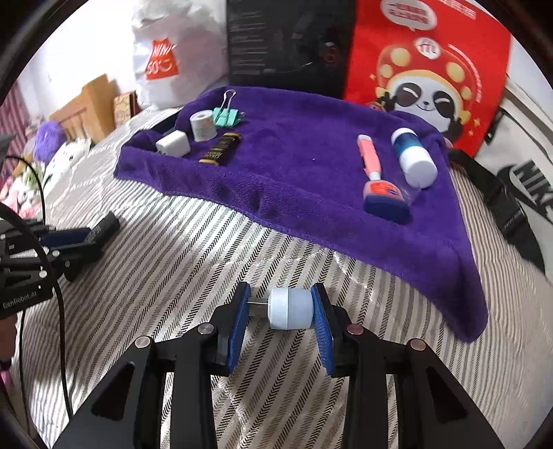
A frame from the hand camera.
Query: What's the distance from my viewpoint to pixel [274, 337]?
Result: about 0.110 metres
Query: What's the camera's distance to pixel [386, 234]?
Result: about 0.110 metres
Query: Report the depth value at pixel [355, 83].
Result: about 0.232 metres
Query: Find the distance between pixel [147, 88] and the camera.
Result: about 0.282 metres
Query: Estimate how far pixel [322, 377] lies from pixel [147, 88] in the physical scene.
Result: about 0.501 metres
